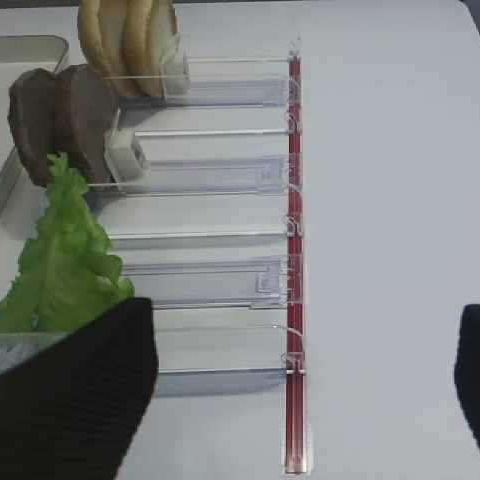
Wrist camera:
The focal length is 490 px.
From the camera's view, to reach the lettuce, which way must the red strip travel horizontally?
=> left
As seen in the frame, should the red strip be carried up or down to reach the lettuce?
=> up
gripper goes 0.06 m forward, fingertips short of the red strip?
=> yes
